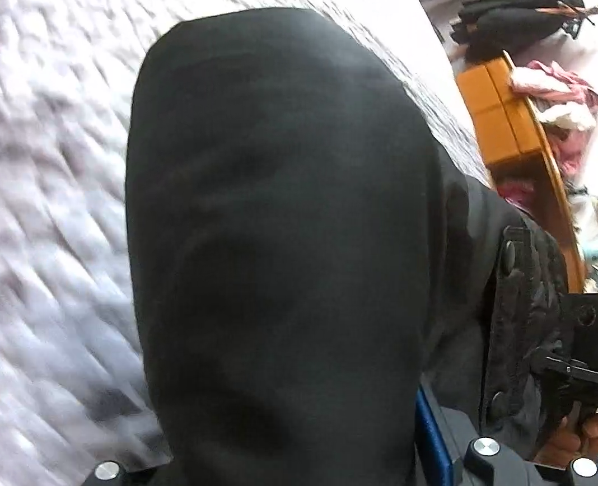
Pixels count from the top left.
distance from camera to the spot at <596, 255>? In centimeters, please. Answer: It's 142.8 cm away.
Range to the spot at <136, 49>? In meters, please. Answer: About 0.177 m.
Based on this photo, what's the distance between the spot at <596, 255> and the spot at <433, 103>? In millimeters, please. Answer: About 1682 mm.
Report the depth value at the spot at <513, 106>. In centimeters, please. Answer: Around 175.4 cm.
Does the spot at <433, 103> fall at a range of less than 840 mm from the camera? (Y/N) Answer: Y
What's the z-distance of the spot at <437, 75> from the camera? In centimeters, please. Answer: About 70.6 cm.
